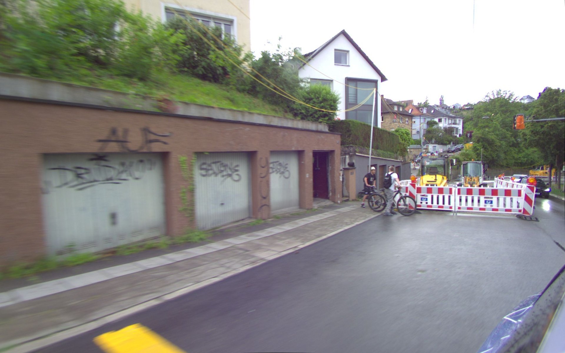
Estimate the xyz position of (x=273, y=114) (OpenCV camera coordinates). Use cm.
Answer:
(-18, -207, 1080)

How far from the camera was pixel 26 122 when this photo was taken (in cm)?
427

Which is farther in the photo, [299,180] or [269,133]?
[299,180]

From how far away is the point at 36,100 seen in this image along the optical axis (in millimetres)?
4316

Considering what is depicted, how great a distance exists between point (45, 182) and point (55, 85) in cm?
159

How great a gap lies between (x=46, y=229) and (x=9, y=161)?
1.07 metres

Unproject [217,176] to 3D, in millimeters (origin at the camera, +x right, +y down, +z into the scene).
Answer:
(-1623, 82, 7811)

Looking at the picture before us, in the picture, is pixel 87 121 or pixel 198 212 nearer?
pixel 87 121

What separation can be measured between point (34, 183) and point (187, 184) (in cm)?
272

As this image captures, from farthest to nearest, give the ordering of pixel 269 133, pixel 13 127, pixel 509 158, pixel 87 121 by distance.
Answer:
pixel 509 158
pixel 269 133
pixel 87 121
pixel 13 127

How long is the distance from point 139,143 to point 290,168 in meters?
5.93

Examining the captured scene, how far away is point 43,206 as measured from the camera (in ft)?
14.7

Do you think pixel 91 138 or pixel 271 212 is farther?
pixel 271 212

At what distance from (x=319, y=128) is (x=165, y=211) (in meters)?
8.22

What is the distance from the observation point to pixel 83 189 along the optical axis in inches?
202

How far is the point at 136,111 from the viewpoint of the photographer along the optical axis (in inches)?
218

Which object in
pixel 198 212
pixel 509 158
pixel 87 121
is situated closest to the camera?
pixel 87 121

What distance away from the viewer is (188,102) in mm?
7132

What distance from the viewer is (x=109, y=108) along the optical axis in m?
5.13

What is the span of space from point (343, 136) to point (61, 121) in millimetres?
14164

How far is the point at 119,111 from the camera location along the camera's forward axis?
5318 mm

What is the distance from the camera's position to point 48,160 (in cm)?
474

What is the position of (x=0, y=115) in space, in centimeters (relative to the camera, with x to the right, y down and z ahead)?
(-385, -77, 404)
